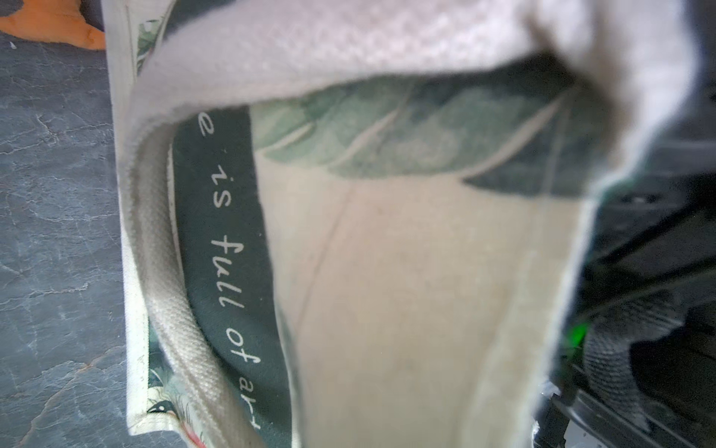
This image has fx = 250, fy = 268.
Input: The surface at 104,62 is how far from the camera?
Output: 211 millimetres.
Input: If I'm looking through this camera, how far away is the surface at 95,82?
Output: 210 millimetres.
Input: Say the depth of the surface at 113,88.
Output: 212 millimetres.
Input: Which is farther from the spot the photo was taken from, the surface at 99,410 or the surface at 239,363?
Output: The surface at 99,410.
Input: From this vantage point, how far off is the surface at 87,261?
Output: 214 millimetres.
Input: Depth to the surface at 153,387, please.
Output: 231 millimetres.
Input: How far from the surface at 113,88 is the surface at 104,62?
Output: 22 millimetres.
